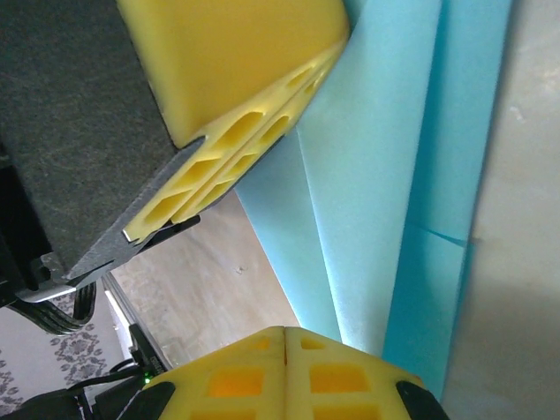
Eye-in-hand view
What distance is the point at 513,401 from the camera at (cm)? 6.8cm.
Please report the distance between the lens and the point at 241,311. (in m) 0.162m.
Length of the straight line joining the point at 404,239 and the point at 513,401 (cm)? 3.8cm.
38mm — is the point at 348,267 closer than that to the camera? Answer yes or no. No.
